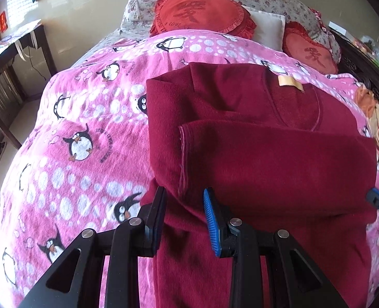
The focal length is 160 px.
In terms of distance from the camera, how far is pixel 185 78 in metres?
0.173

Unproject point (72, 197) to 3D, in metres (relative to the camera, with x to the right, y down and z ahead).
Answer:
(-0.127, 0.047, 0.135)

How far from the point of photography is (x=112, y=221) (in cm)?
13.6

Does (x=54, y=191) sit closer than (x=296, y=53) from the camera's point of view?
Yes

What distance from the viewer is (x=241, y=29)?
1.435 ft

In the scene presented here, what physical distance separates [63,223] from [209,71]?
0.818 ft

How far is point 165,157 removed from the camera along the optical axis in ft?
0.468

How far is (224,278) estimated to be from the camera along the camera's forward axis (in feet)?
0.367

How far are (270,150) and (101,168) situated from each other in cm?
18.3

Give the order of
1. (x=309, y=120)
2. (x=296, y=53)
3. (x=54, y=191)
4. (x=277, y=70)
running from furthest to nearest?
(x=296, y=53)
(x=277, y=70)
(x=309, y=120)
(x=54, y=191)

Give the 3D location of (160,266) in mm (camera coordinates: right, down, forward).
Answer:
(-24, 98, 113)

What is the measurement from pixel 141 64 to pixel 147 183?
179 mm

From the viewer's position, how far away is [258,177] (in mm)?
142

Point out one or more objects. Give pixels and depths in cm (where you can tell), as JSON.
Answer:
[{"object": "pink penguin blanket", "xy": [82, 140], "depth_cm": 16.9}, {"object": "dark red sweater", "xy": [263, 161], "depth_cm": 14.9}, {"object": "dark desk", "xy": [10, 55]}]

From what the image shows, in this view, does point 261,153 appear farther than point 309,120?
No

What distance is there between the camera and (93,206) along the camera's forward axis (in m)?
0.138

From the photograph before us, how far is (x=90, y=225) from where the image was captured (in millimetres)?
128

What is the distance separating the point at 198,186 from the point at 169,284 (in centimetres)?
9.5
